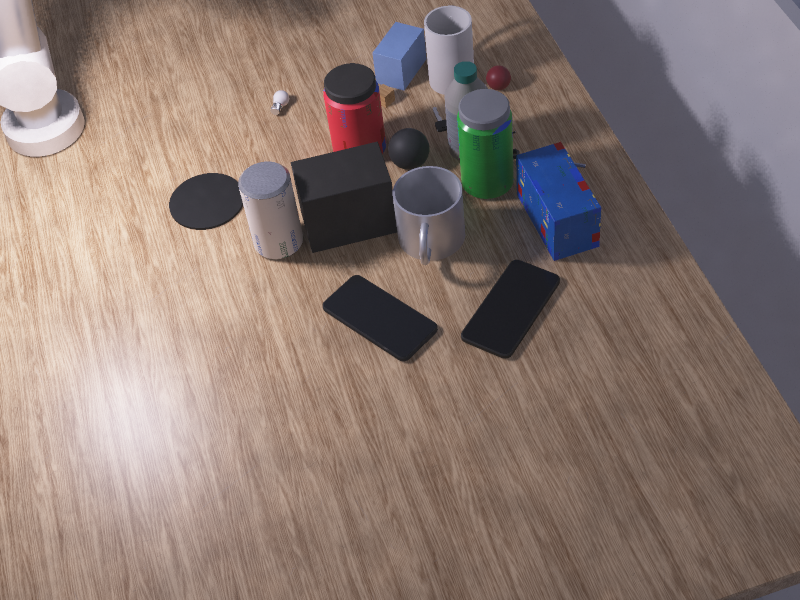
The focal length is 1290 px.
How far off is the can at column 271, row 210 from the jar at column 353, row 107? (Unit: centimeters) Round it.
Around 19cm, point to point.
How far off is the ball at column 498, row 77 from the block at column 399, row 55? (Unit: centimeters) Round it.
Around 14cm, point to point.
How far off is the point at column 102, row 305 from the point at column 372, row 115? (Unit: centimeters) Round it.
Around 43cm, point to point.
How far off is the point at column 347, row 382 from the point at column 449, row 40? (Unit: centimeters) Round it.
Around 53cm, point to point.
